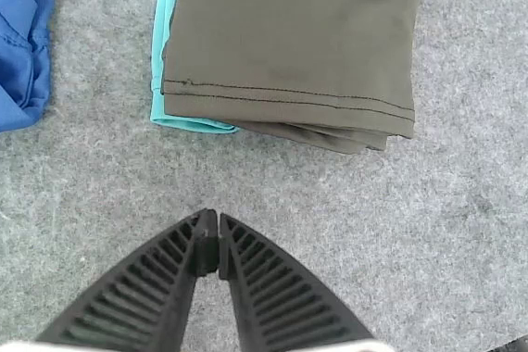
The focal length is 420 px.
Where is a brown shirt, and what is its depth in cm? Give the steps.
Location: (295, 16)
Edges: (154, 25), (411, 44)
Span in pixels = √((411 - 154)² + (44 - 25)²) = 258 px
Actual span ≈ 16.0 cm
Distance = focal length · actual span / span in pixels = 420 · 16.0 / 258 = 26.0 cm
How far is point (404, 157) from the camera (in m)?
0.300
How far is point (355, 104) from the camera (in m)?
0.239
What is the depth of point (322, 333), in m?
0.083
